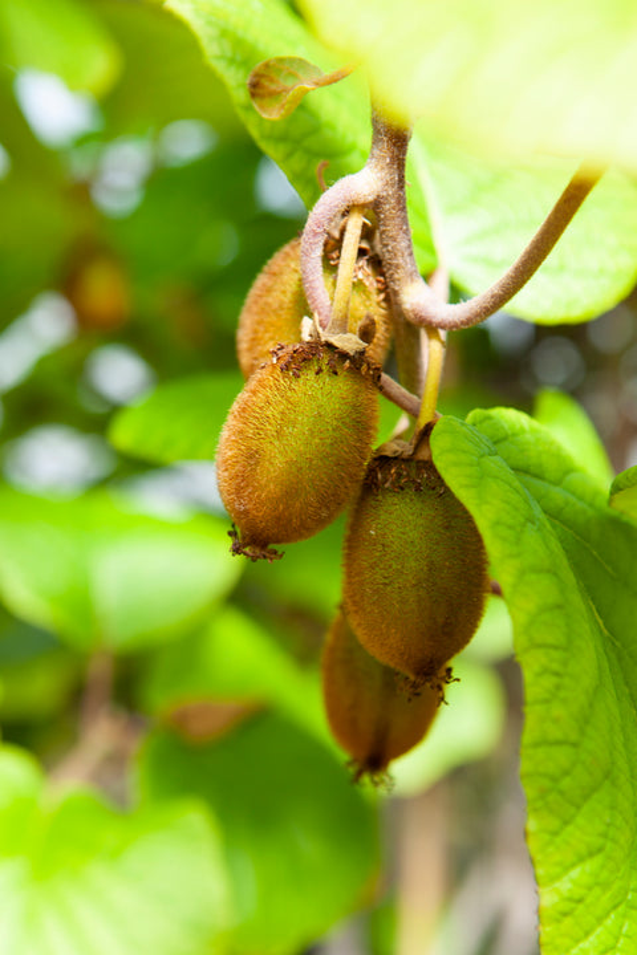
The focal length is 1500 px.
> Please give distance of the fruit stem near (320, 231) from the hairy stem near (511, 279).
Approximately 2.1 inches
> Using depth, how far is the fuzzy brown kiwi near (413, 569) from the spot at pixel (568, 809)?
Approximately 3.1 inches
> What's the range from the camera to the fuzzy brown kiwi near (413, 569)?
Approximately 16.2 inches
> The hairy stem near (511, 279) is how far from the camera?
Approximately 16.0 inches
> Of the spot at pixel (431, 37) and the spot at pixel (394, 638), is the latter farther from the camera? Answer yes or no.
Yes
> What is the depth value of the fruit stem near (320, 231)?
Approximately 16.4 inches
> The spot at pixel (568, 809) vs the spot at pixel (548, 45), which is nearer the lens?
The spot at pixel (548, 45)
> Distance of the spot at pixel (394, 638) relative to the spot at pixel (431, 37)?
Approximately 6.8 inches
